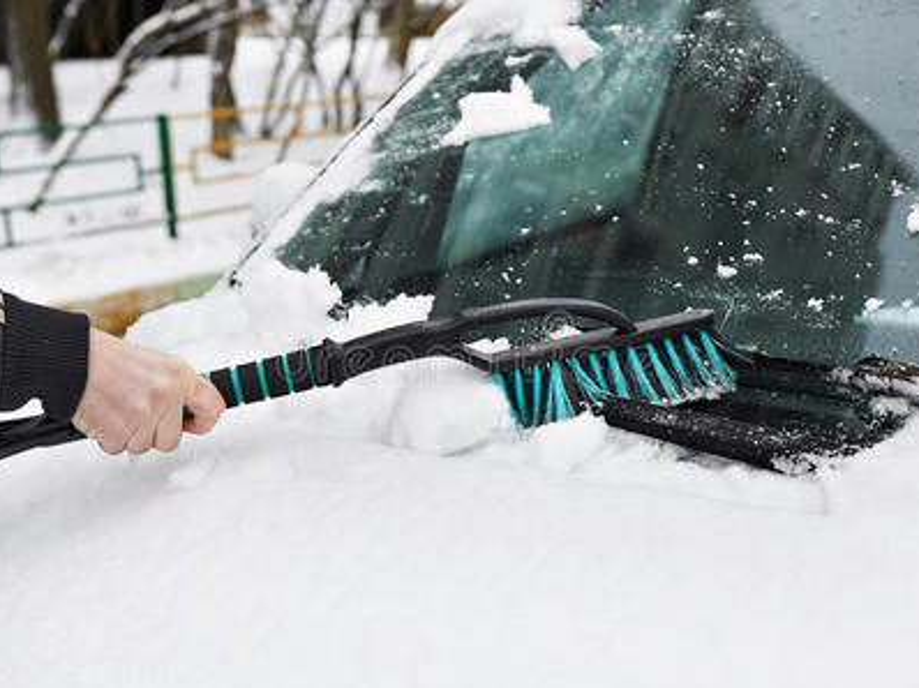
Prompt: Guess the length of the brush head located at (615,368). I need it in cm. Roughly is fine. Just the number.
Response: 20

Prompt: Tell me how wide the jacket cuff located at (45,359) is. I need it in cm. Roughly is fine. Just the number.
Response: 8

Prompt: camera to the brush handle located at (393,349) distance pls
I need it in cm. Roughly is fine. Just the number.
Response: 123

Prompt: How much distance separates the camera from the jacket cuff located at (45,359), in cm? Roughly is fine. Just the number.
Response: 113

